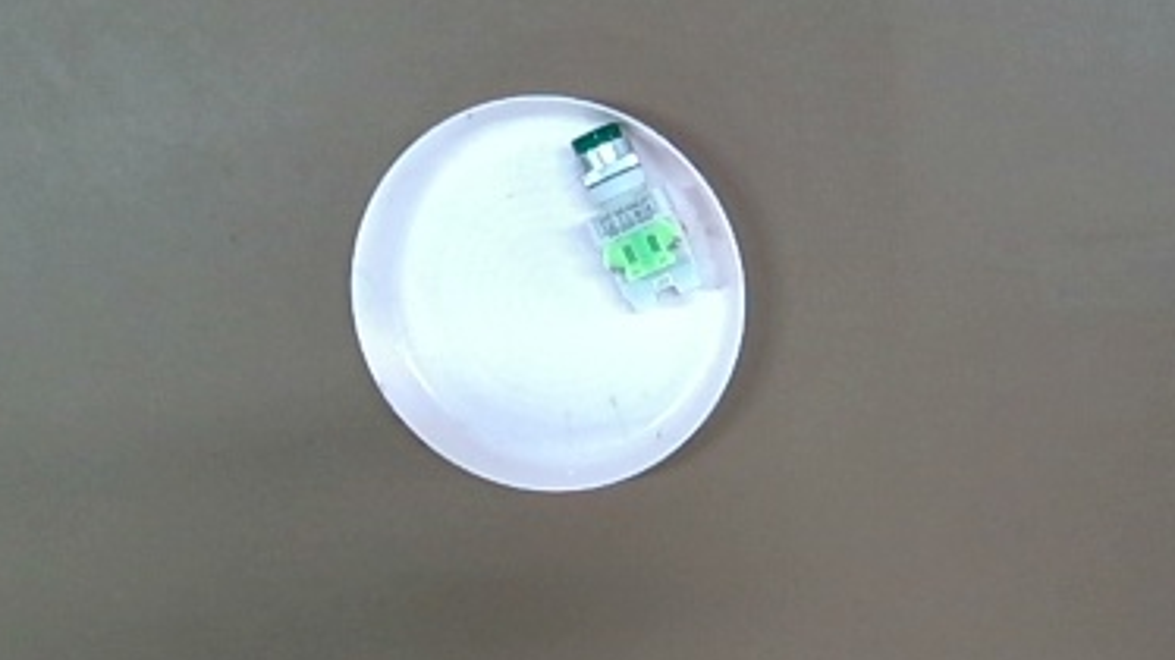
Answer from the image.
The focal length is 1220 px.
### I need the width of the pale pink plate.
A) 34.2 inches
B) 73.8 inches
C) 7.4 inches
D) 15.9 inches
C) 7.4 inches

